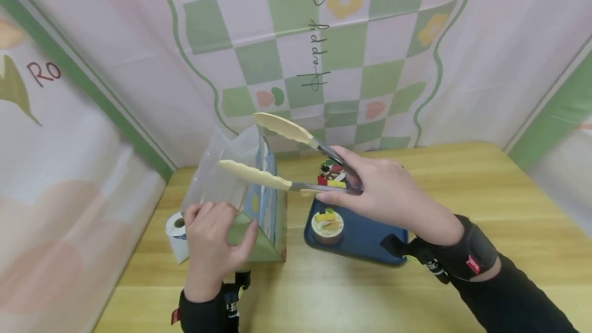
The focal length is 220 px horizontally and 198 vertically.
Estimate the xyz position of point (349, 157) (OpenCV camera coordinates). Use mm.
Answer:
(82, -13, 281)

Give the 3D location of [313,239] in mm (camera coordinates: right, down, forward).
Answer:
(66, 187, 509)

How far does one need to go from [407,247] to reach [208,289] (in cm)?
26.0

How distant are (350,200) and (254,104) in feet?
1.262

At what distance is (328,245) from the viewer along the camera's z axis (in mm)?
498

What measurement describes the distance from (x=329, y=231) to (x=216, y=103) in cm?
42.3

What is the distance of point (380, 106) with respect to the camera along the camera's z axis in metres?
0.549

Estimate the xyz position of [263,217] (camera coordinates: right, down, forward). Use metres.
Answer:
(-0.035, 0.091, 0.358)

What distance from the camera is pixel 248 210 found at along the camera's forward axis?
0.309 m

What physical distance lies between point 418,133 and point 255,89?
0.468m

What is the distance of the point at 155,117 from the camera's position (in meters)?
0.599

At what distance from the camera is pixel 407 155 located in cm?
65.1

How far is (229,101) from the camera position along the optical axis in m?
0.538

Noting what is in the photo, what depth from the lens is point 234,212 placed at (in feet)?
0.933

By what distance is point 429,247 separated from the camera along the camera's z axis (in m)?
0.255

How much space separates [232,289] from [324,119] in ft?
1.522

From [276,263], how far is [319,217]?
15.1cm

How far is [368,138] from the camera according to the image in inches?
25.52
